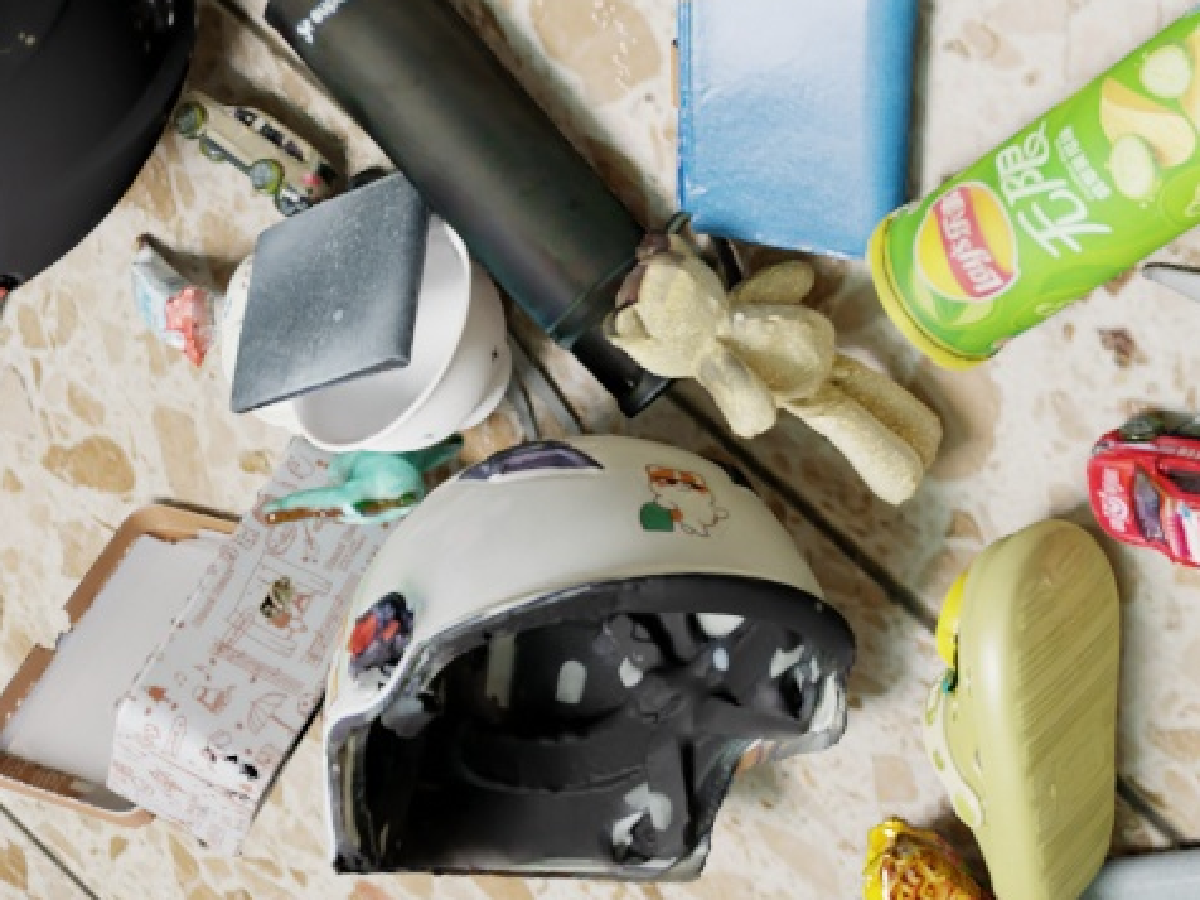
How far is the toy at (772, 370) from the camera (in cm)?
97.5
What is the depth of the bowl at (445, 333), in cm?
107.2
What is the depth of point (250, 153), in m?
1.099
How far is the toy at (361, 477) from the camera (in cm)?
107.7
